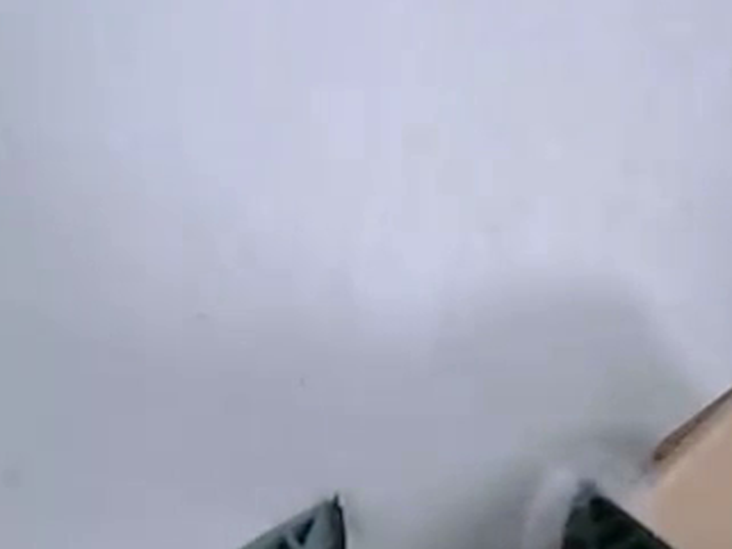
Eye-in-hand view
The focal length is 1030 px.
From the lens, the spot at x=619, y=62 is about 7.1 in away.
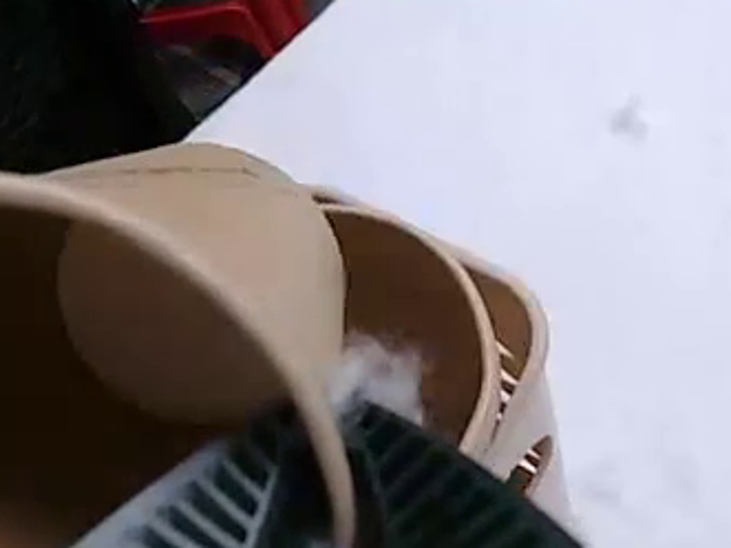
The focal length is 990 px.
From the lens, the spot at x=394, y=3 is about 18.3 in away.
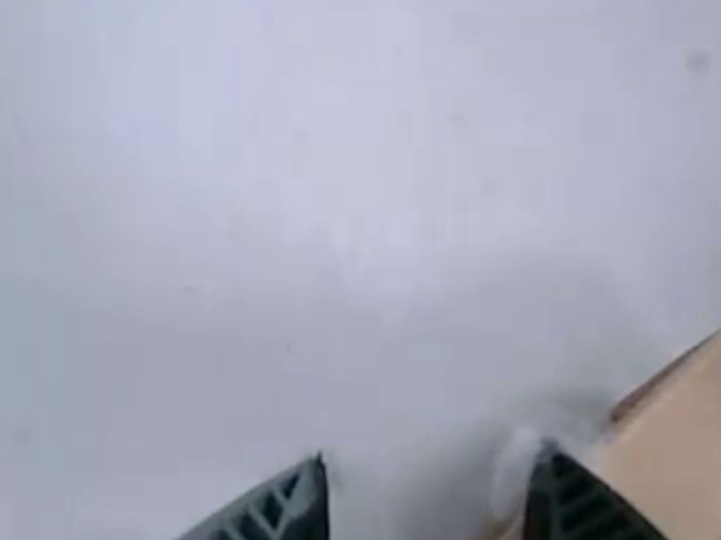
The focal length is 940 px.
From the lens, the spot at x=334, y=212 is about 7.0 in away.
